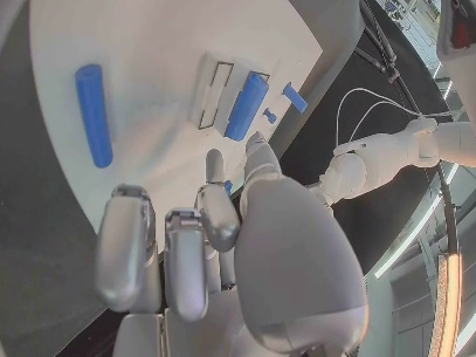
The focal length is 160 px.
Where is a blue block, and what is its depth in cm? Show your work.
Location: (247, 105)
Endpoints: (235, 101), (257, 112)
Apparent span = √((257 − 235)² + (112 − 101)²) = 25 px
Real span ≈ 2.5 cm
Distance from the camera = focal length × real span / apparent span = 160 × 2.5 / 25 = 16.0 cm
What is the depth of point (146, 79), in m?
0.081
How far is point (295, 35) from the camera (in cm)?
16.2
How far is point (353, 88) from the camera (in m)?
0.546
